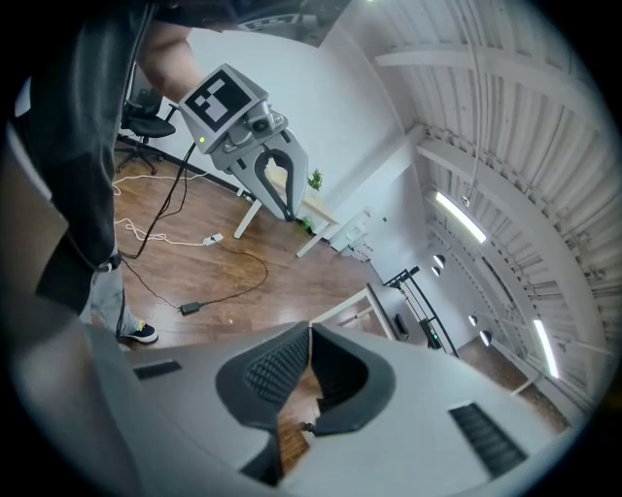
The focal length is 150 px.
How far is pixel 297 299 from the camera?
5.051 feet

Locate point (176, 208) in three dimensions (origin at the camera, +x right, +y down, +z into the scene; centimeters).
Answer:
(-129.5, -36.1, 110.0)

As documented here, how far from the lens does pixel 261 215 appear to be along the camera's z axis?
7.062 ft

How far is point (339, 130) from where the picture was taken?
1852mm

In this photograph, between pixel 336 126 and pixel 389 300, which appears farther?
pixel 336 126

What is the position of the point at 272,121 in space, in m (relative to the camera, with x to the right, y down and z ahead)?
(-0.047, -0.155, 0.148)

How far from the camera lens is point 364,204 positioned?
2.776m

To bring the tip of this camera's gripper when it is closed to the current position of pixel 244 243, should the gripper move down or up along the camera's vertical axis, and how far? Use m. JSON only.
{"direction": "up", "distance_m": 0.078}

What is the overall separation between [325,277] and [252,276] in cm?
127.4

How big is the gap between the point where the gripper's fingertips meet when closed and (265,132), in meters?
0.209

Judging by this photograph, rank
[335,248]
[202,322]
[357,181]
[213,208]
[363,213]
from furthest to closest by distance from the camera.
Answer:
1. [335,248]
2. [363,213]
3. [357,181]
4. [213,208]
5. [202,322]

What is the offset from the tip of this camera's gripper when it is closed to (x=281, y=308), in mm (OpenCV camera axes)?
(-269, 543, 1205)

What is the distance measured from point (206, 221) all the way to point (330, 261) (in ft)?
7.290

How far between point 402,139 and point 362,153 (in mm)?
807

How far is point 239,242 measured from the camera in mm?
1474

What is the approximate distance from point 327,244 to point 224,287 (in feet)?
8.555

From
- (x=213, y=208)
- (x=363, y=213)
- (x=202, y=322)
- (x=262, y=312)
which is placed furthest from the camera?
(x=363, y=213)

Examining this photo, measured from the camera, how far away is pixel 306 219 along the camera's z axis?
2873 millimetres

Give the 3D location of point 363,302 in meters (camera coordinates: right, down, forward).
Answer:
(1.087, 1.160, 2.772)

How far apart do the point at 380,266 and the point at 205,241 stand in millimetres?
6252

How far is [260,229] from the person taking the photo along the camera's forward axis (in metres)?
1.901

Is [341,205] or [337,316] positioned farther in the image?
[341,205]

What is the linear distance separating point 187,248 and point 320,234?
148.8cm

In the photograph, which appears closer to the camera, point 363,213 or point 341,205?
point 341,205

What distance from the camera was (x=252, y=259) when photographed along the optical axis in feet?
4.766

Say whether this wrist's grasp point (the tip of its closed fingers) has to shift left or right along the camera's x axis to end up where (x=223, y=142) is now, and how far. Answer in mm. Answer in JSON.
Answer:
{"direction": "left", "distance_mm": 111}

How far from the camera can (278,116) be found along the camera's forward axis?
0.151 meters
